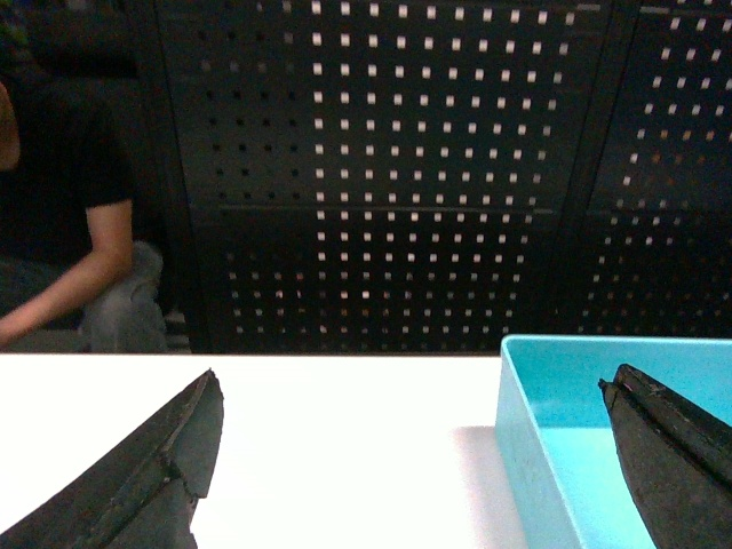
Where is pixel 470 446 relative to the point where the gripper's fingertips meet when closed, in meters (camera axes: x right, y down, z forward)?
(0.076, 0.122, 0.318)

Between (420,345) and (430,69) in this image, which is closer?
(430,69)

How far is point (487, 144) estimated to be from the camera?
0.690 meters

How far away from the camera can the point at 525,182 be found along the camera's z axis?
0.723 meters

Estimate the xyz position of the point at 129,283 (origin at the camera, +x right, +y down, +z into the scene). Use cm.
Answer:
(-52.1, -0.7, 97.4)

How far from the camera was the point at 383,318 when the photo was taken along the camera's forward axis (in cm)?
82.5

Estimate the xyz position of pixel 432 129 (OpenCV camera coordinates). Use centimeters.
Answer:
(8.2, -22.8, 67.2)

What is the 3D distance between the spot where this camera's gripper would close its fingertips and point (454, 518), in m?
0.309

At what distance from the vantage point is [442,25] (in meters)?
0.601

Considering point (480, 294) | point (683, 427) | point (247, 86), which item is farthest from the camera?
point (480, 294)

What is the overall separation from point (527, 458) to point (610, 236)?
1.903 feet

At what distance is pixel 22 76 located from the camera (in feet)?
2.743

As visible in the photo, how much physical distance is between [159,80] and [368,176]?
310 millimetres

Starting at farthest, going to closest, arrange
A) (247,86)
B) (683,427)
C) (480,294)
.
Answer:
(480,294) > (247,86) > (683,427)

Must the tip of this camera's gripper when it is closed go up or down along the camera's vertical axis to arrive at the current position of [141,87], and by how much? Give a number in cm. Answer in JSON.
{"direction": "up", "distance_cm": 25.7}

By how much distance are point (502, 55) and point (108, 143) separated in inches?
29.32

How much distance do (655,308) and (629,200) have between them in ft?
0.782

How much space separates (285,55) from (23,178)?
0.594m

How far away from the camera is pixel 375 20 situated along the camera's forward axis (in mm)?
592

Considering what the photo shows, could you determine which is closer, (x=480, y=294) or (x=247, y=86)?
(x=247, y=86)

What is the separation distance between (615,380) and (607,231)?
0.764m

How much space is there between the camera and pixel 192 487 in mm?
85

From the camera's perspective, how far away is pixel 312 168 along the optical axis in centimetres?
68.9

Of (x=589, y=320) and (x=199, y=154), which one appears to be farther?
(x=589, y=320)

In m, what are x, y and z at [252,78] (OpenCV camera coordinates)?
(-0.167, -0.280, 0.619)

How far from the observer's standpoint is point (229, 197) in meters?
0.703

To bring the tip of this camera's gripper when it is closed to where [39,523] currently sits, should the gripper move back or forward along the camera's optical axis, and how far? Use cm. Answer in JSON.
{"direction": "back", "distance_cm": 3.8}
